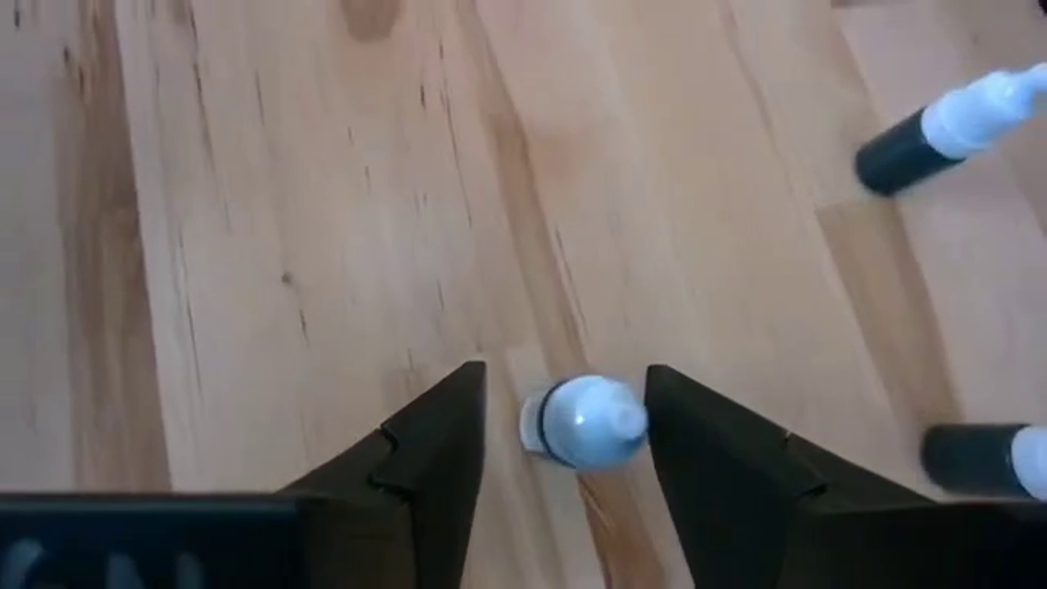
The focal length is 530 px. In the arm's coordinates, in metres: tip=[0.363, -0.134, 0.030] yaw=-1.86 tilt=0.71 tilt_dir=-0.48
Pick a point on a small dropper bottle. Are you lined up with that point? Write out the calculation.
Small dropper bottle: at (581, 419)
Going straight down, the gripper lands at: (576, 391)
Offset right in the picture: about -0.003 m
Offset up in the picture: about -0.007 m
Picture right, in the arm's axes = (cos(yaw), sin(yaw)) = (cos(-1.86), sin(-1.86)) = (-0.285, -0.958)
Picture up, in the arm's axes = (-sin(yaw), cos(yaw)) = (0.958, -0.285)
Move = offset right * picture right + offset up * picture up = -0.003 * (-0.285, -0.958) + (-0.007) * (0.958, -0.285) = (-0.006, 0.005) m
Goal = tip + move = (0.363, -0.134) + (-0.006, 0.005) = (0.357, -0.129) m
Length of the move = sqrt((-0.006)^2 + 0.005^2) = 0.008 m
Lined up (within 0.02 m)? 0.008 < 0.02, so yes
